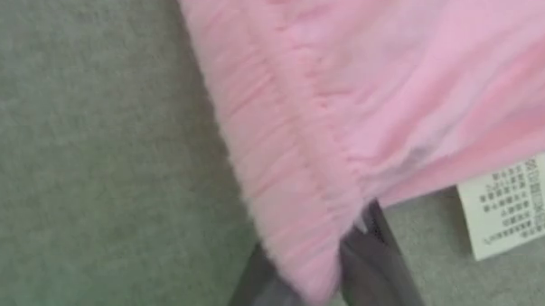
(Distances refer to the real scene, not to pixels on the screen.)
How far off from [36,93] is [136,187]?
32 mm

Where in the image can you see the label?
[508,206]

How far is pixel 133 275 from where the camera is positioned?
10.7cm

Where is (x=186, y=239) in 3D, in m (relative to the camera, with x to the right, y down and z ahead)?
(-0.021, 0.021, 0.110)

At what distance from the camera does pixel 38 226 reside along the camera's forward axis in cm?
10.4

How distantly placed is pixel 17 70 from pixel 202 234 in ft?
0.19

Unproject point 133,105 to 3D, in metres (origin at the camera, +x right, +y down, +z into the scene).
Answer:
(-0.034, -0.012, 0.111)

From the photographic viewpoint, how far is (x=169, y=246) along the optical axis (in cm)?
10.9

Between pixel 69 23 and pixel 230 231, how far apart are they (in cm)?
6.4

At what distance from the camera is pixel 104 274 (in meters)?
0.11

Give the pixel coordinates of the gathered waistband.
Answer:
[265,99]

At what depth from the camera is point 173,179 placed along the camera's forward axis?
111 millimetres

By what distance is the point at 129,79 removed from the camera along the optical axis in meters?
0.11

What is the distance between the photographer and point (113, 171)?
0.11 meters

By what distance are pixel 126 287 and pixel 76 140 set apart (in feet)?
0.12

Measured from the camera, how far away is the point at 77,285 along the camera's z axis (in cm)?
10.4
